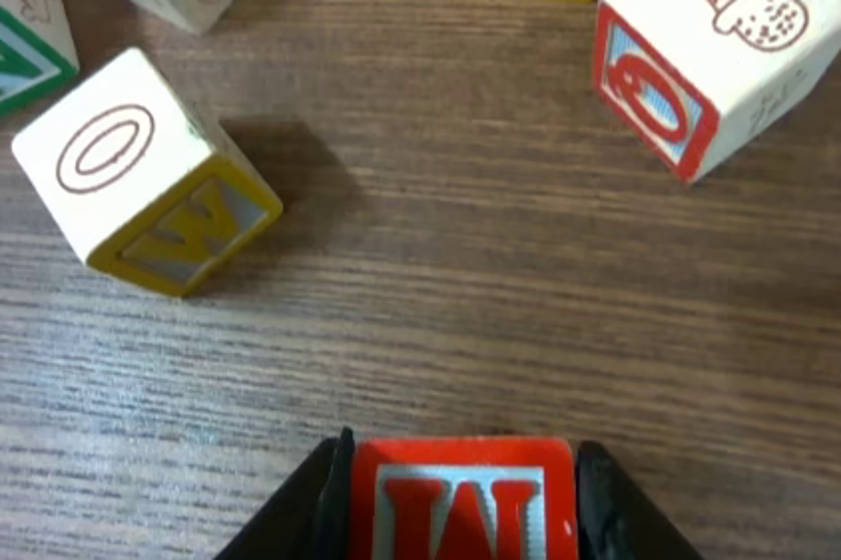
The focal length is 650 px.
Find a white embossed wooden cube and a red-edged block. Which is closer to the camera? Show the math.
White embossed wooden cube: at (726, 24), depth ≈ 10.3 cm
Red-edged block: at (465, 513), depth ≈ 8.2 cm
Comparison: 8.2 < 10.3
Answer: red-edged block
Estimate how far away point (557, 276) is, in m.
0.125
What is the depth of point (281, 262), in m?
0.133
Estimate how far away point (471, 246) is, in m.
0.129
